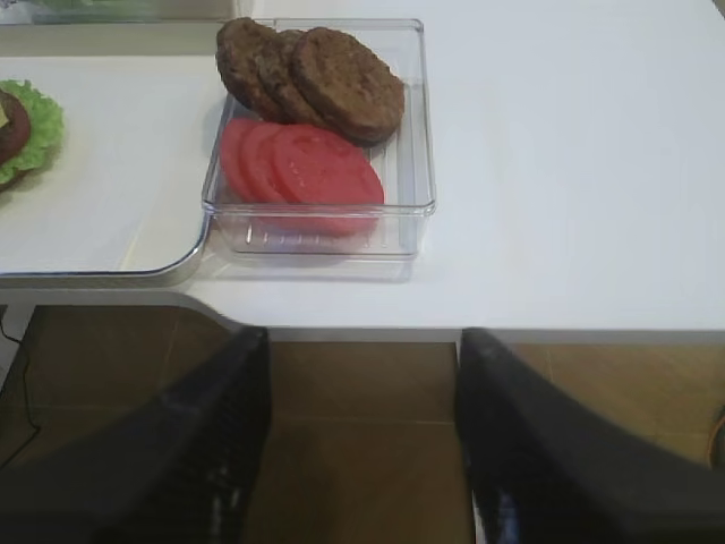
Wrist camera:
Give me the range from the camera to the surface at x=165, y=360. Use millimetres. 1259 millimetres
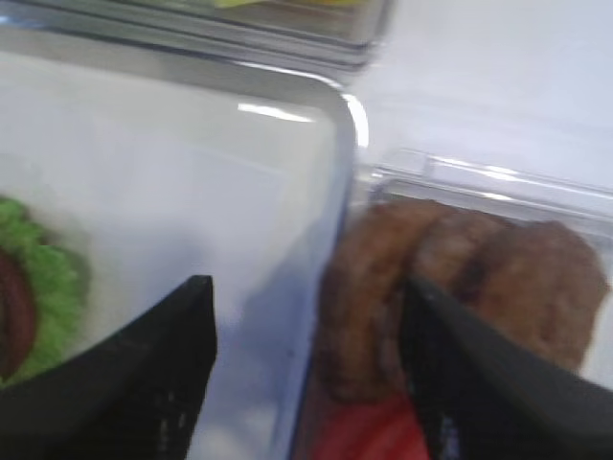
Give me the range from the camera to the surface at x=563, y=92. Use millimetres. 227 millimetres
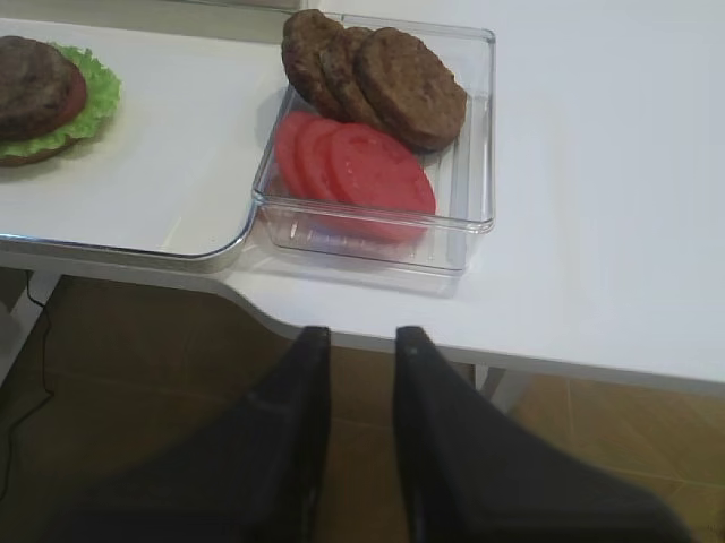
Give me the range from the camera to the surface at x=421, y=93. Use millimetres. 383 millimetres
